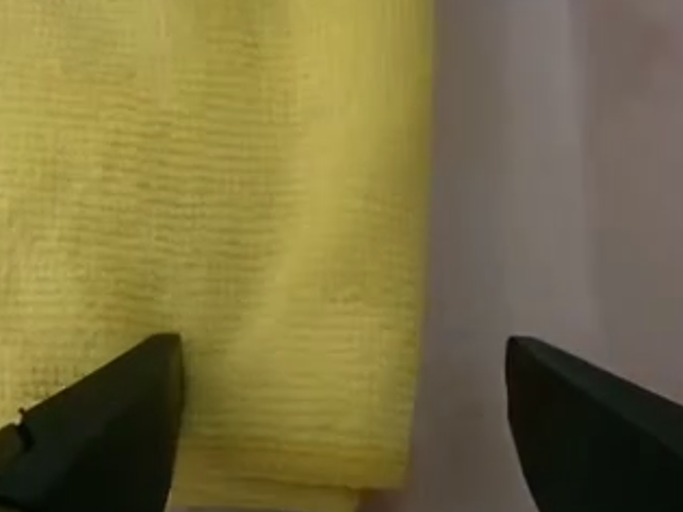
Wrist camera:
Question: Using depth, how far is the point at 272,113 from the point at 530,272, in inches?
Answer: Best guess: 2.2 in.

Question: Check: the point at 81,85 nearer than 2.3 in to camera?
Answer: Nope.

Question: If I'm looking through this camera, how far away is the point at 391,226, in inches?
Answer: Maybe 4.4 in.

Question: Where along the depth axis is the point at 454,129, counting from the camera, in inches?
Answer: Its depth is about 5.3 in.

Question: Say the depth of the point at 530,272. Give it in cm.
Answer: I'd estimate 13.3 cm.

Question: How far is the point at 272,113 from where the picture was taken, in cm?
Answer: Roughly 11.4 cm.

